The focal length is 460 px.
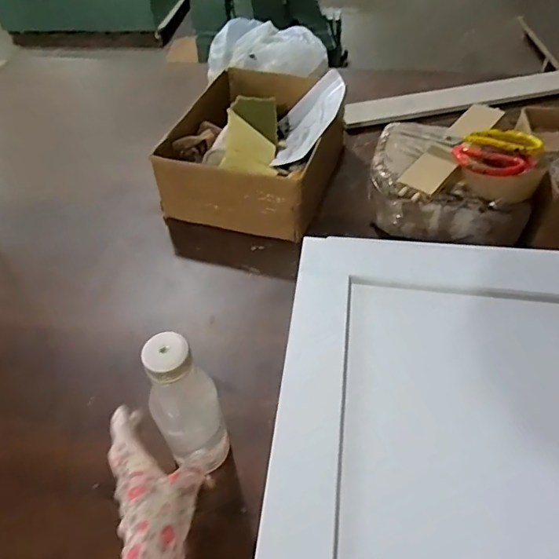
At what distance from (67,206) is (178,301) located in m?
0.306

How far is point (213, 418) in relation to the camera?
44.4 centimetres

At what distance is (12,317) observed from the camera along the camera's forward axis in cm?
63.0

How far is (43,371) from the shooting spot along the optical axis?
1.911ft

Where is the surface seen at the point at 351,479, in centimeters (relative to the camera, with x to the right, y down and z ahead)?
(4.7, 13.2, 30.1)

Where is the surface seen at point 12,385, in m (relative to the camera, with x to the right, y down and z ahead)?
(-0.334, 0.132, 0.572)

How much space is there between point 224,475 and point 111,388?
0.184 metres

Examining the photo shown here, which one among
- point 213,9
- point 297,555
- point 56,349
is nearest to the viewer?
point 297,555

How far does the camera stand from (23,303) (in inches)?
25.53

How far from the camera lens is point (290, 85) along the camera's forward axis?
0.846 metres

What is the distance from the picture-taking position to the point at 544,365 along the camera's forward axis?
358 mm

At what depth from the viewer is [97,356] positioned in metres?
0.597

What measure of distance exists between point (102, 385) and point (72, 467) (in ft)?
0.333

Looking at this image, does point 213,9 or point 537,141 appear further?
point 213,9

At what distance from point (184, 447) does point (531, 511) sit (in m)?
0.284

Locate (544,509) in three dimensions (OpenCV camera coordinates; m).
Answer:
(0.174, 0.151, 0.299)

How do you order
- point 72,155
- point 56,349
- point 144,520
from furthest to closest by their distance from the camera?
point 72,155 > point 56,349 > point 144,520

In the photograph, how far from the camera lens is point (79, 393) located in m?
0.567

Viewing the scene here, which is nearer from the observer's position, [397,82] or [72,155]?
[72,155]

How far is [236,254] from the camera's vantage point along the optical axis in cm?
71.2

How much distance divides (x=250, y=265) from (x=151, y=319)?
0.554ft

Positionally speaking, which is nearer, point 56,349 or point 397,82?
point 56,349

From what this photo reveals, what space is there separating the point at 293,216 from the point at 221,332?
0.206 metres
